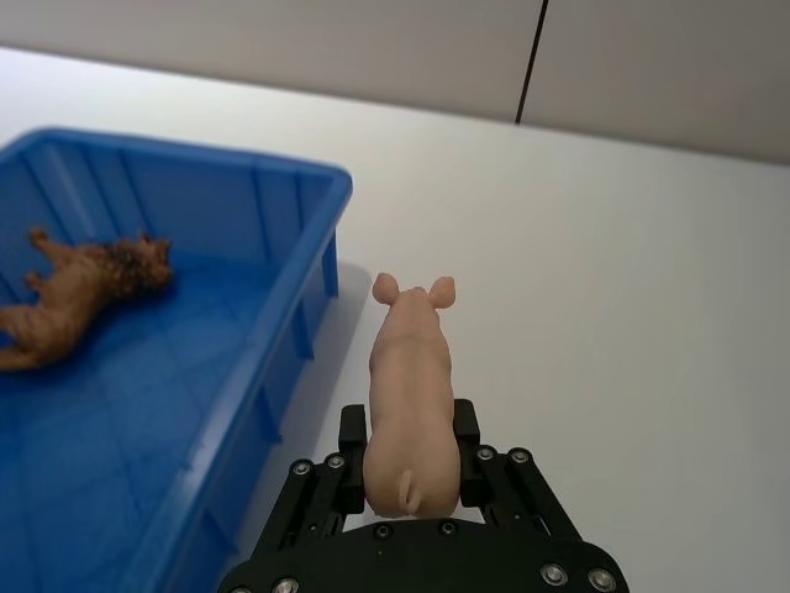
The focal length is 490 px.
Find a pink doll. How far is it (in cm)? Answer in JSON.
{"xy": [410, 393], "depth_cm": 15.0}
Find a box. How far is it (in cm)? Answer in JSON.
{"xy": [309, 264], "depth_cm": 19.7}
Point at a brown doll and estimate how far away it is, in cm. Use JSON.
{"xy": [82, 290], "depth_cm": 23.7}
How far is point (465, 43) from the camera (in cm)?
41.7
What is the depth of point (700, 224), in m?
0.349
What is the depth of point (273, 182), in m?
0.249
